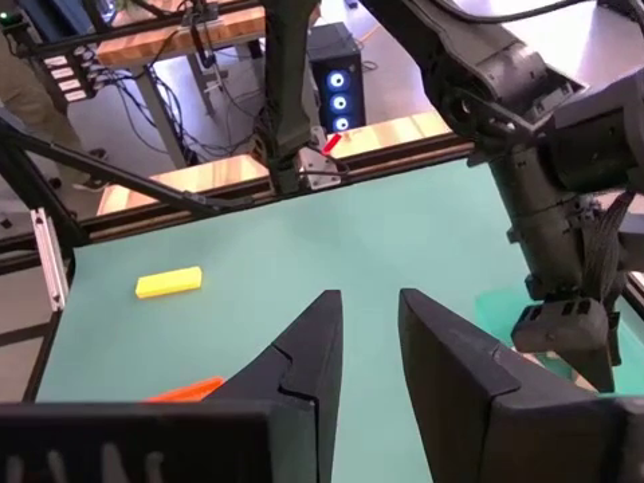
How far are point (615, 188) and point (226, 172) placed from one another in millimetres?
693

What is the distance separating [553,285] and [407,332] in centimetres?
27.7

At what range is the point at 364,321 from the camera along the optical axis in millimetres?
549

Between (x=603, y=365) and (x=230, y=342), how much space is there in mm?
410

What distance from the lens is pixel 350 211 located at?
701mm

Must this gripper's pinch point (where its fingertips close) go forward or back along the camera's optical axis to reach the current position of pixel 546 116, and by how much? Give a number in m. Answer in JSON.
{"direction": "forward", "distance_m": 0.187}

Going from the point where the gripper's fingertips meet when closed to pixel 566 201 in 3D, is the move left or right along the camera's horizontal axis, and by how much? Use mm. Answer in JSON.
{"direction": "right", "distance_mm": 163}

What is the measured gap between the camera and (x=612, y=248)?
0.993 ft

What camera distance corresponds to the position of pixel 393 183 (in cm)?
73.3

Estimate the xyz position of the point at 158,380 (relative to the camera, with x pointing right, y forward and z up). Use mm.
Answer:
(-199, 541, -170)

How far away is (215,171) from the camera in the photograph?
86.1 cm

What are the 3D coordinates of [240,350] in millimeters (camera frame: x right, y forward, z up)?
(-101, 550, -136)

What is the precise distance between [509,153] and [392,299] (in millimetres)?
294

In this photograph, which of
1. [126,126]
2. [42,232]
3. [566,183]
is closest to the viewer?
[566,183]

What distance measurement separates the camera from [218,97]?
249.3 centimetres

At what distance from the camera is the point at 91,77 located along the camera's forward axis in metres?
1.75

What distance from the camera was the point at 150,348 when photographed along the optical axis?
1.898ft

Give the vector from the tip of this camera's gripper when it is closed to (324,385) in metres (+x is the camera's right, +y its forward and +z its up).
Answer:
(-0.014, -0.042, -0.004)

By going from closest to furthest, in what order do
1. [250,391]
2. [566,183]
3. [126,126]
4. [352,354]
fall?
[250,391] < [566,183] < [352,354] < [126,126]

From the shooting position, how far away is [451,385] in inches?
2.84

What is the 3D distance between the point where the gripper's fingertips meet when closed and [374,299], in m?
0.47

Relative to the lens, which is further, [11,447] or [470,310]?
[470,310]

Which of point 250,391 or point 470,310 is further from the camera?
point 470,310

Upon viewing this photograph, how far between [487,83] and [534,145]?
54 mm

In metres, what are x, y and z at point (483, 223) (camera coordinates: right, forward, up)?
(0.237, 0.633, 0.027)

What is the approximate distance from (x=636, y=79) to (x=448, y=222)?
413 millimetres
